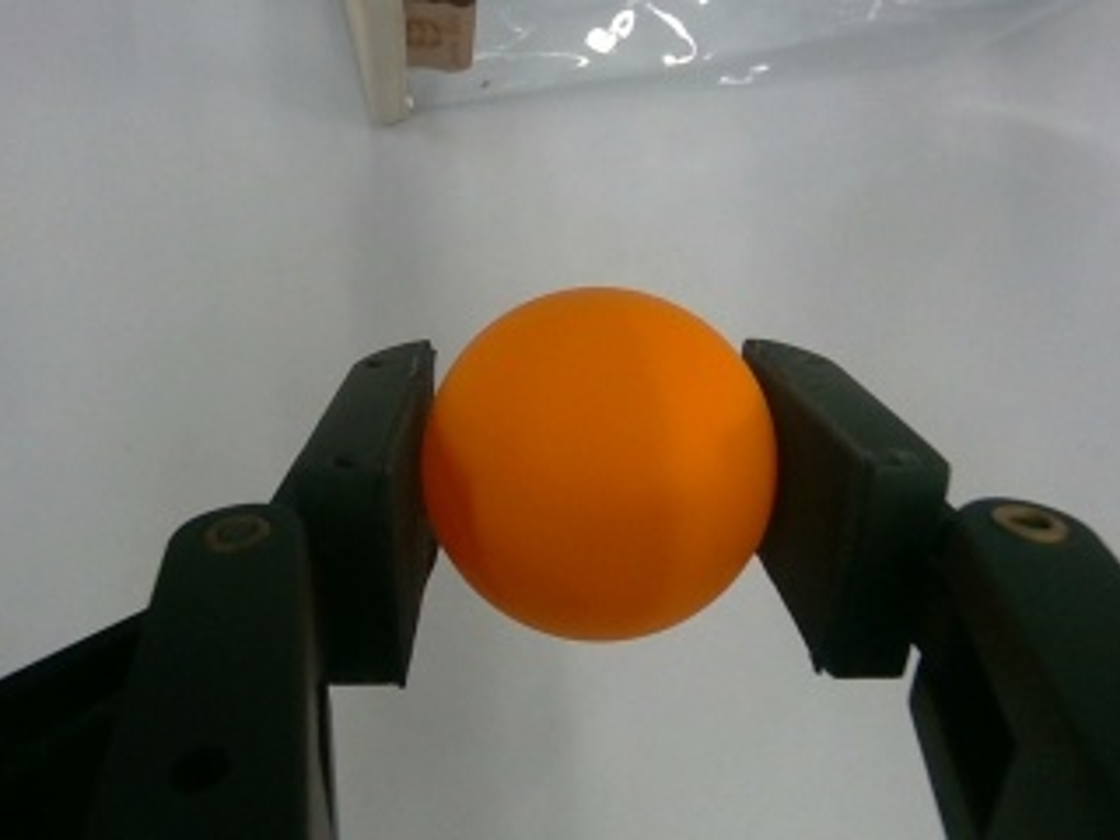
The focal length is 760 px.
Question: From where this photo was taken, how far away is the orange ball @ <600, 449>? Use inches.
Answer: I'd estimate 3.3in.

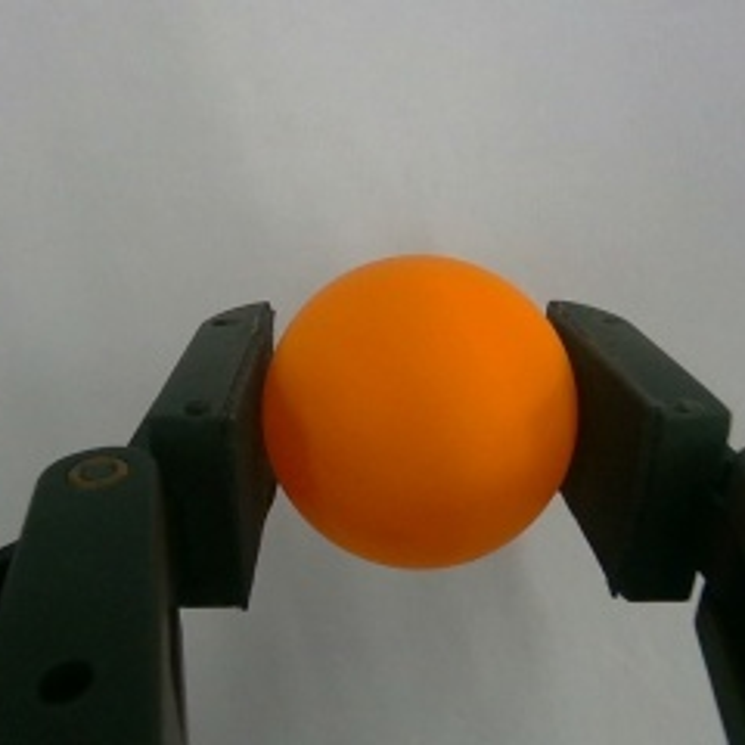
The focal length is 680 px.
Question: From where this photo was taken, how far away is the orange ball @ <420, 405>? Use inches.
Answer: I'd estimate 3.3in.

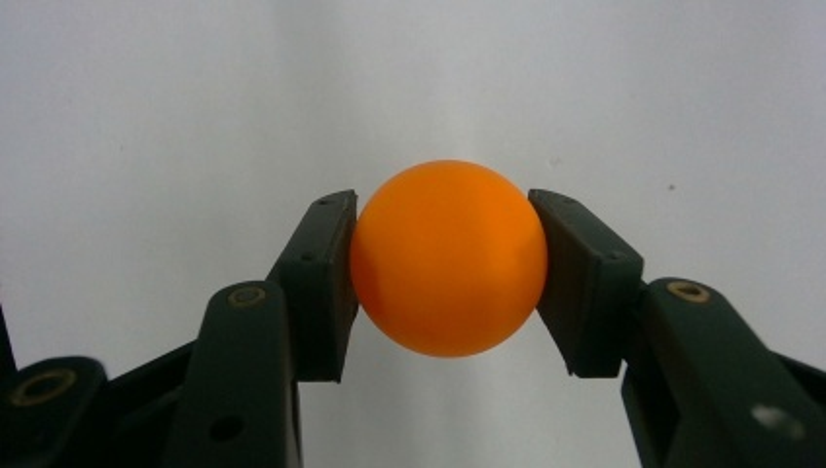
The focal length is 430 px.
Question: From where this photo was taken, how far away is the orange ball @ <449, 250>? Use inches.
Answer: I'd estimate 3.3in.

